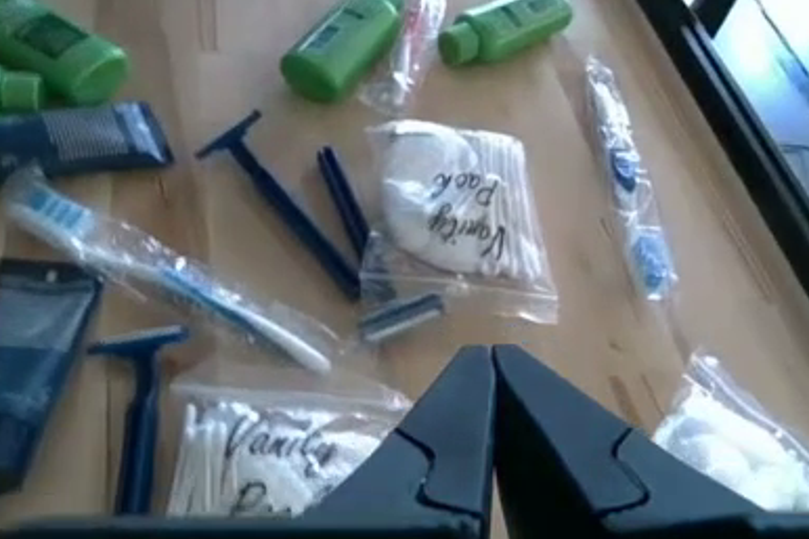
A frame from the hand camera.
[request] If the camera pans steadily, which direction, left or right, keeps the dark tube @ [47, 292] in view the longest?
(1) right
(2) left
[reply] (2)
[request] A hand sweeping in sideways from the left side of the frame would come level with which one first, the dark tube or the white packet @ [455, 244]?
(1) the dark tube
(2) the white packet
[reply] (1)
